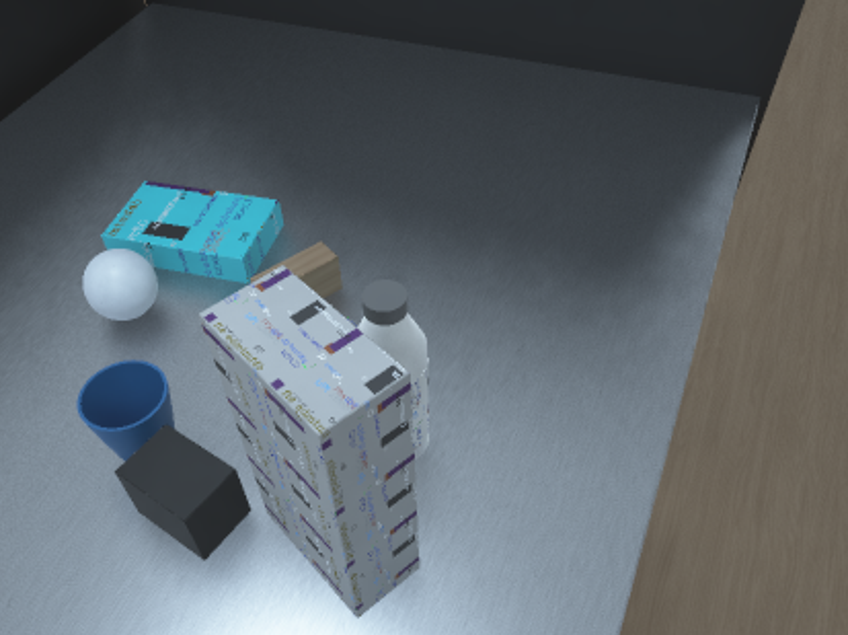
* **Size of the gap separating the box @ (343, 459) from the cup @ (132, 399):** 0.092 m
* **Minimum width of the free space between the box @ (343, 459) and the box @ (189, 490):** 0.013 m
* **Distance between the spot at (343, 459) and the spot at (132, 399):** 0.302 m
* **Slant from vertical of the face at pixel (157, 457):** 90°
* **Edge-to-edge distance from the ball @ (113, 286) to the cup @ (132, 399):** 0.104 m
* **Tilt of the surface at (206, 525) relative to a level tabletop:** 90°
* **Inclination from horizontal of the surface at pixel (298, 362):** 0°
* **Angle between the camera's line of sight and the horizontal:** 46°
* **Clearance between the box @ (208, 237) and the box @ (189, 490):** 0.214 m
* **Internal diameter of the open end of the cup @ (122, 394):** 0.064 m
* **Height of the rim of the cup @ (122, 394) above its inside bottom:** 0.062 m
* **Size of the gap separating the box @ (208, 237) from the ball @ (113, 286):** 0.027 m
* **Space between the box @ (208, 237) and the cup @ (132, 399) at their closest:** 0.169 m
